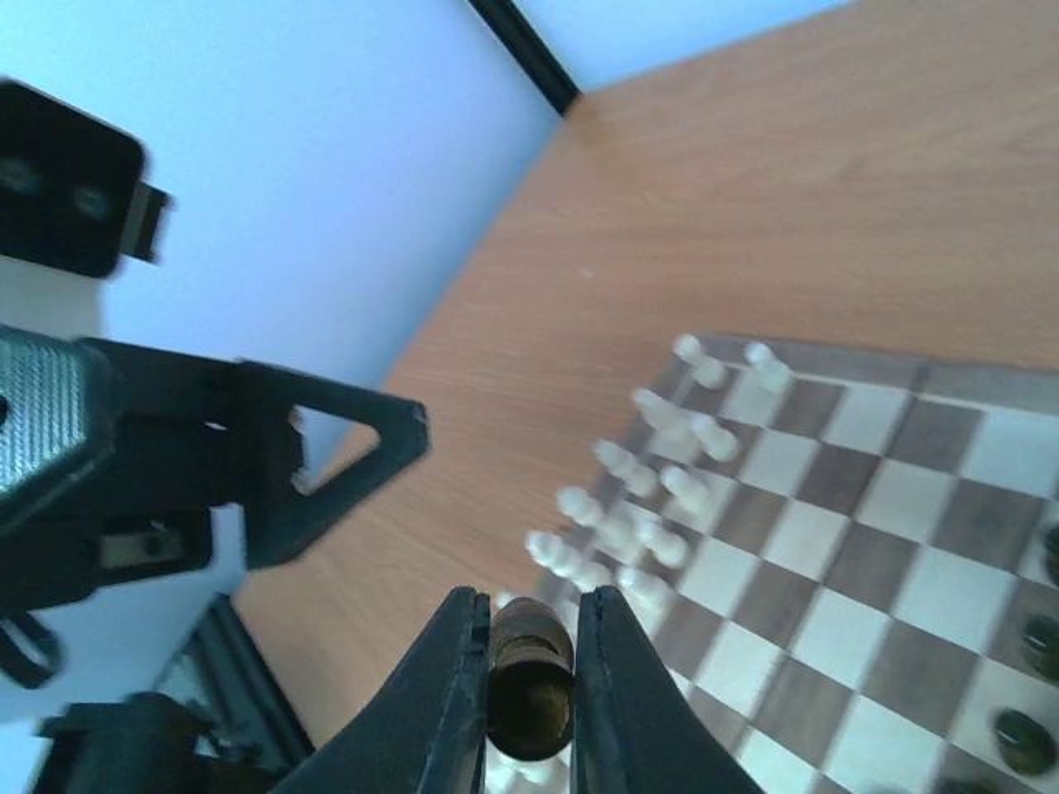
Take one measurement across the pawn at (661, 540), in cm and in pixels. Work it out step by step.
True size ≈ 2.8 cm
Opposite edges: (641, 520), (684, 563)
Size in pixels = √((684 − 641)² + (563 − 520)²) = 61 px
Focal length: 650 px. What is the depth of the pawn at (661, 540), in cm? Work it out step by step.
Depth = focal length × true size / size in pixels = 650 × 2.8 / 61 = 29.8 cm
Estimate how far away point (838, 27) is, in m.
0.52
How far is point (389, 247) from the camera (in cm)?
75.3
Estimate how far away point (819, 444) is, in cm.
29.7
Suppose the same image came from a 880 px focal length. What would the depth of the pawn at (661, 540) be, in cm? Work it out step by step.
Depth = focal length × true size / size in pixels = 880 × 2.8 / 61 = 40.4 cm
